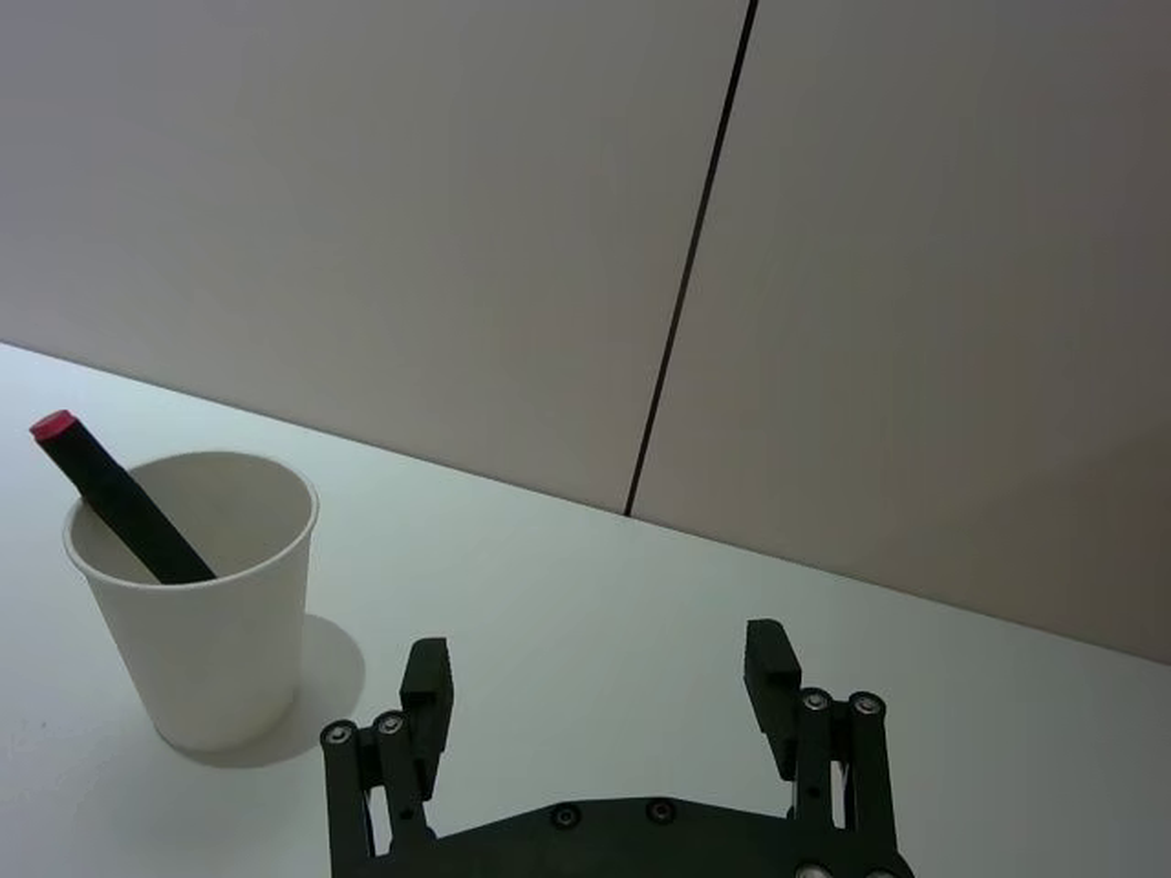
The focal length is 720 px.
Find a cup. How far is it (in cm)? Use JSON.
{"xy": [191, 621], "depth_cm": 25.9}
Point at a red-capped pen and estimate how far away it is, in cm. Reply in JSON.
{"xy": [110, 489], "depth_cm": 27.5}
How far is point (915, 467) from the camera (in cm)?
44.3
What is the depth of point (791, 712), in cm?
15.1
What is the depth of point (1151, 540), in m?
0.427
